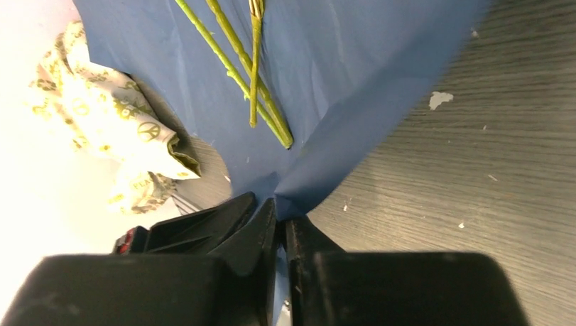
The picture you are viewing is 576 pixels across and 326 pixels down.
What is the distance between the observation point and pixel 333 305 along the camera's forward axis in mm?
30

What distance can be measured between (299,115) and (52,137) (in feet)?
1.938

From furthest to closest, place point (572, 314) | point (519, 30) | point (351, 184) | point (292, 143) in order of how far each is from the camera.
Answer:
point (292, 143)
point (351, 184)
point (572, 314)
point (519, 30)

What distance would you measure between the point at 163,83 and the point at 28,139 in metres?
0.419

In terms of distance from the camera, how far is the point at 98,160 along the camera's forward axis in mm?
630

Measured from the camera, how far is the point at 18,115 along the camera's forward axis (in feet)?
1.780

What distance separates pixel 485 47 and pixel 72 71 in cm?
55.9

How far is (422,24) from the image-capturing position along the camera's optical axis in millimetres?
110

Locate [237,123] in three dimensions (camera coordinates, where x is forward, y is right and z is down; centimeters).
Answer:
(25.8, -4.2, -3.3)

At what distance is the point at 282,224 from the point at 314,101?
0.287ft

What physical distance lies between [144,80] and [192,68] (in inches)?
7.48

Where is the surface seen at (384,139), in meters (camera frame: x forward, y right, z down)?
(0.152, 0.048, -0.012)

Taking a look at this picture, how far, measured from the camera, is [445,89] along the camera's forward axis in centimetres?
11.7

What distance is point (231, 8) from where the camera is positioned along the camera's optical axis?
18.5 cm

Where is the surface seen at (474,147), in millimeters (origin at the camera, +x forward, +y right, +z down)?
(120, 73, -6)

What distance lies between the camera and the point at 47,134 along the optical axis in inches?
22.40

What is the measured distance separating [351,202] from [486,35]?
0.406 feet

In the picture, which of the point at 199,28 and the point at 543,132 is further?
the point at 199,28

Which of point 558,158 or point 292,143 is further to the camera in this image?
point 292,143

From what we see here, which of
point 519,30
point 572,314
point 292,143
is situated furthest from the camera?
point 292,143

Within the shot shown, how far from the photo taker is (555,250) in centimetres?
11.5

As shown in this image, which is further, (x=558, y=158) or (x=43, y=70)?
(x=43, y=70)

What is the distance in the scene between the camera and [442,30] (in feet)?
0.351
